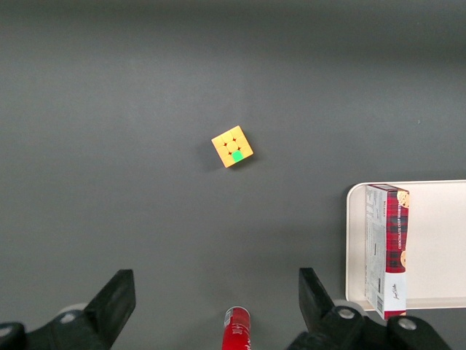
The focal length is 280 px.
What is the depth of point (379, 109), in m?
0.55
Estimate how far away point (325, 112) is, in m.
0.55
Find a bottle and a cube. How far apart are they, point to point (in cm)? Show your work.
Bottle: pixel (237, 332), depth: about 48.4 cm
Cube: pixel (232, 147), depth: about 49.5 cm
Difference in the image plane: about 31.8 cm
Depth difference = 49.5 - 48.4 = 1.1 cm
Distance = sqrt(difference in the image plane^2 + depth difference^2) = sqrt(31.8^2 + 1.1^2) = 31.8 cm
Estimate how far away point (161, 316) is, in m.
0.58
